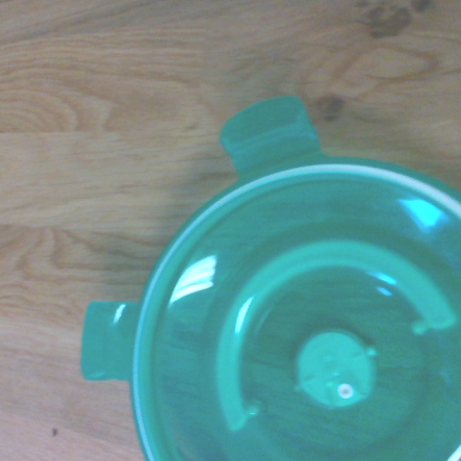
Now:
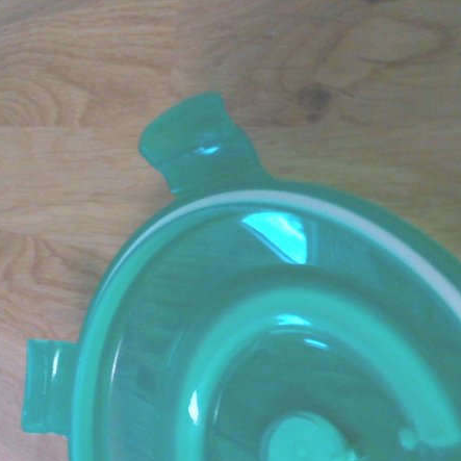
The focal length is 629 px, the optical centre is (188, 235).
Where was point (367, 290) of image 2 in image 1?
[388, 237]
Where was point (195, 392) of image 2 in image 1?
[241, 333]
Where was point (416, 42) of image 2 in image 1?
[410, 65]
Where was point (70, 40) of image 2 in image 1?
[90, 58]
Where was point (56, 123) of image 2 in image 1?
[76, 128]
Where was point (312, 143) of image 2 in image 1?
[331, 136]
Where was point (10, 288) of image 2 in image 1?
[27, 276]
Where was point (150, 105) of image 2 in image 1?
[179, 111]
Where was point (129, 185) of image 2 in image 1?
[159, 177]
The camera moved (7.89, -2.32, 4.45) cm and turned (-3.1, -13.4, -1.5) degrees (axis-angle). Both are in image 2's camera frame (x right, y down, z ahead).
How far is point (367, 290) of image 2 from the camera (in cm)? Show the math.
Match in image 1: (388, 237)
Lens distortion: small
Without the rotation = (388, 237) rotated by (3.1, 13.4, 1.5) degrees = (567, 209)
Parallax in x = 567 - 367 = 200 px
Pixels from centre = 567 - 188 = 379 px
Depth = (focal length · move right - pixels from centre · move ahead) / parallax = (629 · 7.89 - 379 · 4.45) / 200 = (4962.81 - 1686.55) / 200 = 3276.26 / 200 = 16.4 cm
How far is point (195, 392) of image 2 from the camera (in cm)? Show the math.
Match in image 1: (241, 333)
Lens distortion: small
Without the rotation = (241, 333) rotated by (3.1, 13.4, 1.5) degrees = (392, 306)
Parallax in x = 392 - 195 = 197 px
Pixels from centre = 392 - 188 = 204 px
Depth = (focal length · move right - pixels from centre · move ahead) / parallax = (629 · 7.89 - 204 · 4.45) / 197 = (4962.81 - 907.8) / 197 = 4055.01 / 197 = 20.6 cm
